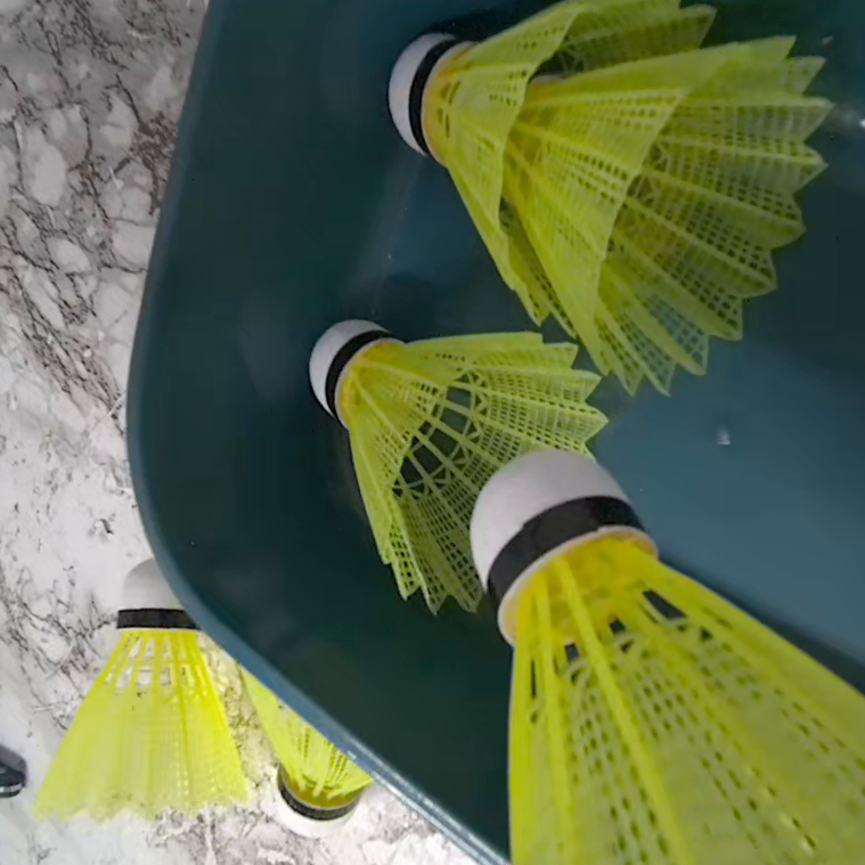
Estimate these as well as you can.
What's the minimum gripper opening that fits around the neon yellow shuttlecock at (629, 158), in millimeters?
77 millimeters
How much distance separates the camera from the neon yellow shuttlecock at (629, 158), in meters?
0.131 meters
